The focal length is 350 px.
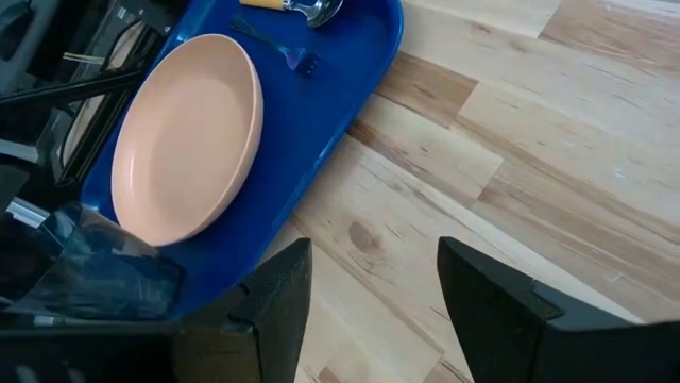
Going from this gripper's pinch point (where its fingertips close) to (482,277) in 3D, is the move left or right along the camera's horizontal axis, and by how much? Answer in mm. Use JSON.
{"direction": "right", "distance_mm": 20}

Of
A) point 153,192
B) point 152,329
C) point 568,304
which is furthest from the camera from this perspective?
point 153,192

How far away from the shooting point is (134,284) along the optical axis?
307mm

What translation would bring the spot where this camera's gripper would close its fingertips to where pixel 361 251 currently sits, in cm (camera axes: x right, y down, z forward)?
(0.1, 3.0, 17.5)

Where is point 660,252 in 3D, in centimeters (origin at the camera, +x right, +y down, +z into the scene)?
(17.6, 3.4, 19.2)

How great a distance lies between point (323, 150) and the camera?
0.979 feet

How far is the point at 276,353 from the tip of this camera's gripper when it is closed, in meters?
0.05

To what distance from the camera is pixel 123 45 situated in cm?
58.9

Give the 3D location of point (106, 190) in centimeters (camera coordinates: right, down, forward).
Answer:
(-35.1, -0.2, 49.8)

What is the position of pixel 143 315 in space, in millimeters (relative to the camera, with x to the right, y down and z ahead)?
(-188, 113, 315)

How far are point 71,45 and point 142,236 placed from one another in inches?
24.77

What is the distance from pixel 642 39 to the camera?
22.0 centimetres

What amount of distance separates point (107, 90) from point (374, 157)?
443mm

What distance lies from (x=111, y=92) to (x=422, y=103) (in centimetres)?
47.3

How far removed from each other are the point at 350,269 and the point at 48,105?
0.48 meters

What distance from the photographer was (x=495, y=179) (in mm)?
245

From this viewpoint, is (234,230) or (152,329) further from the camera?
(234,230)

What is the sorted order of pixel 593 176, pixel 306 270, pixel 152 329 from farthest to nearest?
pixel 593 176, pixel 306 270, pixel 152 329

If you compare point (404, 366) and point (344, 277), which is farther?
point (344, 277)

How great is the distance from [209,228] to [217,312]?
34.2 centimetres

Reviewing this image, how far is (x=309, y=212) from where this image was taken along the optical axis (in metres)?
0.32

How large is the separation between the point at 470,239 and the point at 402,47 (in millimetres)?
182

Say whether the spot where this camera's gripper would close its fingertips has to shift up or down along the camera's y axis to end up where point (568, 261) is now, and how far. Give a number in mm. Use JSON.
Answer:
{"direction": "down", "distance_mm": 24}

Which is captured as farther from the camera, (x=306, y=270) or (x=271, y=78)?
(x=271, y=78)

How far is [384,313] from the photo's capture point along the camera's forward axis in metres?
0.26

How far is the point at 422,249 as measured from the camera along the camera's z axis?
0.852 ft

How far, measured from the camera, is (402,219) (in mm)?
273
